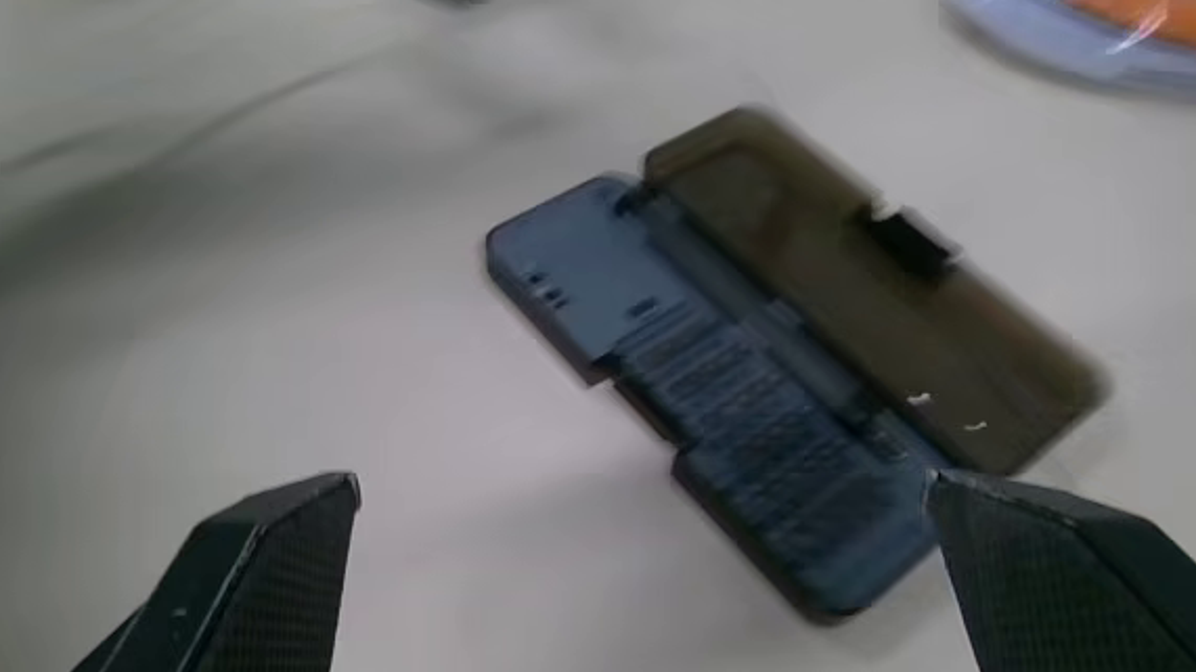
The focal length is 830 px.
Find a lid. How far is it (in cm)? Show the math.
Pixel: (887, 294)
Opposite edges: (690, 132), (1053, 439)
Span in the image = √((1053 - 690)² + (439 - 132)²) = 475 px
Actual span ≈ 20.1 cm
Depth = focal length · actual span / span in the image = 830 · 20.1 / 475 = 35.1 cm
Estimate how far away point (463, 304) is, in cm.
34.0
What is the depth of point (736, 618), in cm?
27.3
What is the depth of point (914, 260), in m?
0.344
